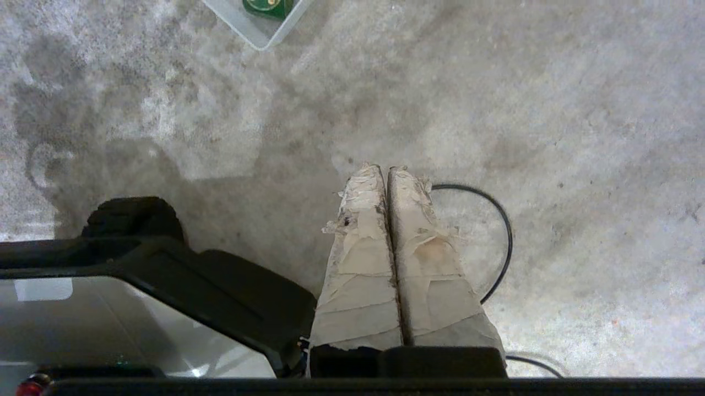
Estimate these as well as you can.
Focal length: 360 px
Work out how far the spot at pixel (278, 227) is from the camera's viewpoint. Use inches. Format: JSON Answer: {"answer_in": 21.5}
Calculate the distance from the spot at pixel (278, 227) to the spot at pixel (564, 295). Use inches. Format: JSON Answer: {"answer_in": 18.6}
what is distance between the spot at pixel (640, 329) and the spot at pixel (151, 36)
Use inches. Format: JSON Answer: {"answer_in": 34.5}
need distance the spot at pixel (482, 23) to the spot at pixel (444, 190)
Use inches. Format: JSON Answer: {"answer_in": 8.8}
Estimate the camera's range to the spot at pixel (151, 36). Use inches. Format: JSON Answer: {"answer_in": 18.4}
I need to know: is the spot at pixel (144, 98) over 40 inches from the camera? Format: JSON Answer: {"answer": false}
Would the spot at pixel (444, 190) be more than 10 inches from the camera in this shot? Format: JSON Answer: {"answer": true}
